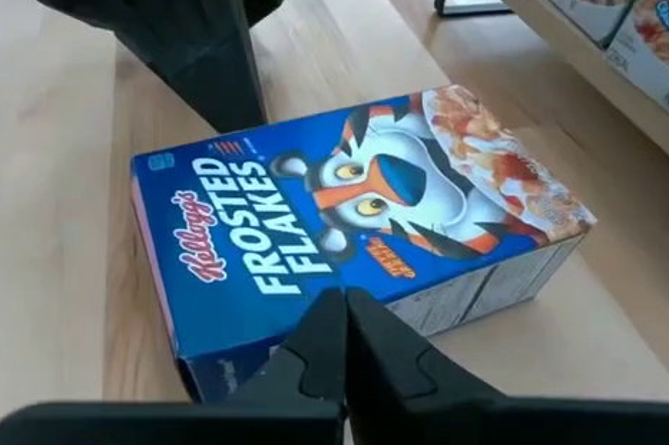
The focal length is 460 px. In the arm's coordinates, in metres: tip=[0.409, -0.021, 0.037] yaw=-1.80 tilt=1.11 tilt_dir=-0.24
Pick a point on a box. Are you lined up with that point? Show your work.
Box: pixel (386, 196)
Spot straight below the gripper: (328, 388)
Offset right in the image ≈ 0.018 m
Offset up in the image ≈ 0.046 m
Image right, in the arm's axes = (cos(yaw), sin(yaw)) = (cos(-1.80), sin(-1.80)) = (-0.227, -0.974)
Image up, in the arm's axes = (-sin(yaw), cos(yaw)) = (0.974, -0.227)
Move = offset right × image right + offset up × image up = 0.018 × (-0.227, -0.974) + 0.046 × (0.974, -0.227) = (0.041, -0.028) m
Target = tip + move = (0.409, -0.021) + (0.041, -0.028) = (0.450, -0.049) m
Distance to move = √(0.041² + (-0.028)²) = 0.050 m
Lined up (within 0.02 m)? 0.050 ≥ 0.02, so no
